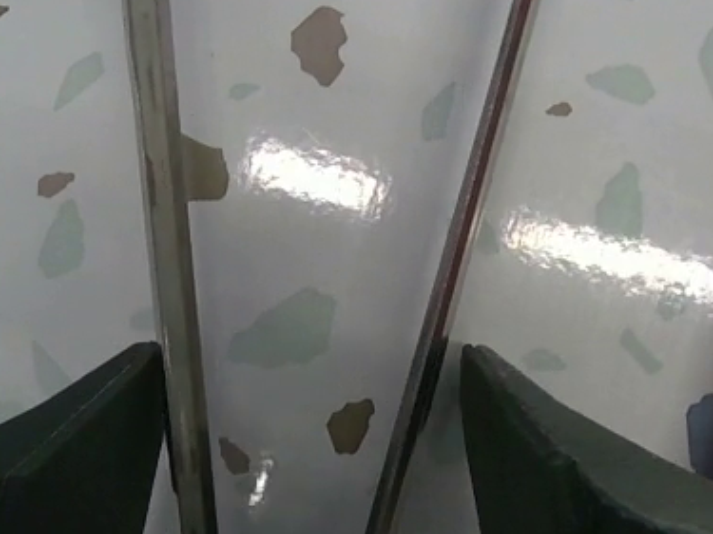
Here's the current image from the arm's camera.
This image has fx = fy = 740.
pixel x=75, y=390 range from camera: 0.114 m
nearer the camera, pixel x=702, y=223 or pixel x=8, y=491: pixel x=8, y=491
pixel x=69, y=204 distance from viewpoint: 0.161 m
